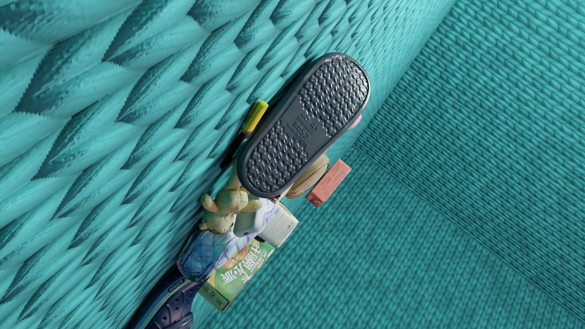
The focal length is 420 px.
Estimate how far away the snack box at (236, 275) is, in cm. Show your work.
Opposite edges: (266, 241), (211, 304)
Actual size parallel to the image plane ≈ 22.2 cm
Size in pixels = √((266 − 211)² + (304 − 241)²) = 84 px
Depth = focal length × actual size ÷ size in pixels = 420 × 22.2 ÷ 84 = 111.0 cm
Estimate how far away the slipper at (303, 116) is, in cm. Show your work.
Opposite edges: (358, 63), (245, 188)
Actual size parallel to the image plane ≈ 25.3 cm
Size in pixels = √((358 − 245)² + (188 − 63)²) = 169 px
Depth = focal length × actual size ÷ size in pixels = 420 × 25.3 ÷ 169 = 62.9 cm
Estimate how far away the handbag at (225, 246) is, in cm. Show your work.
Opposite edges: (181, 273), (268, 199)
Actual size parallel to the image plane ≈ 21.4 cm
Size in pixels = √((268 − 181)² + (273 − 199)²) = 114 px
Depth = focal length × actual size ÷ size in pixels = 420 × 21.4 ÷ 114 = 78.8 cm
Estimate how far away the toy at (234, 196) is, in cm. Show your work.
Opposite edges: (236, 157), (200, 230)
Actual size parallel to the image plane ≈ 12.4 cm
Size in pixels = √((236 − 200)² + (230 − 157)²) = 81 px
Depth = focal length × actual size ÷ size in pixels = 420 × 12.4 ÷ 81 = 64.3 cm
